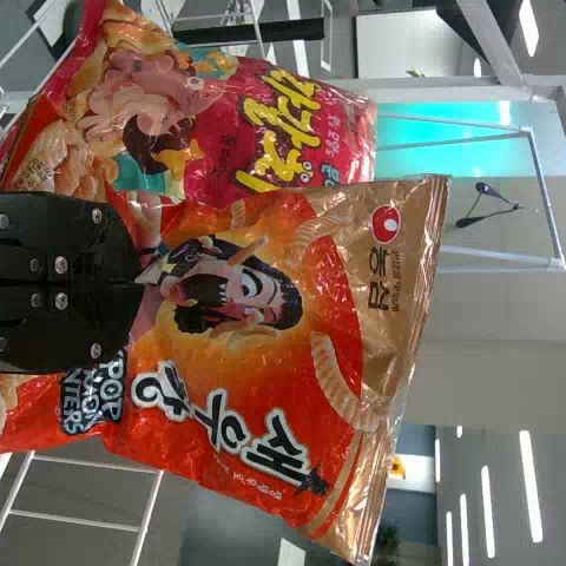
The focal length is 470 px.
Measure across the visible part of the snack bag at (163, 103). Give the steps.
Physical span ≈ 23.3 cm
Opposite edges: (43, 93), (374, 121)
Span in the image = √((374 - 43)² + (121 - 93)²) = 332 px
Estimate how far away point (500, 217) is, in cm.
156.7
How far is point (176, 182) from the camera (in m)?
0.279
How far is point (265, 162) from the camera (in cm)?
27.7
